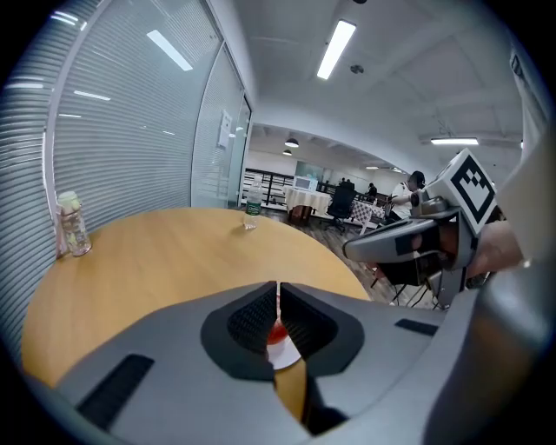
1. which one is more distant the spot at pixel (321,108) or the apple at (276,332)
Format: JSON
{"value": "spot at pixel (321,108)"}
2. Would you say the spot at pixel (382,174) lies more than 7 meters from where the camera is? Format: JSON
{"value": false}
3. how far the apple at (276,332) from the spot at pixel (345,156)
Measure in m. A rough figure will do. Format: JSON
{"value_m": 5.4}
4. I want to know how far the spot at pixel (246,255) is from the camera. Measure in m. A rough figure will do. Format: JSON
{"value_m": 0.4}
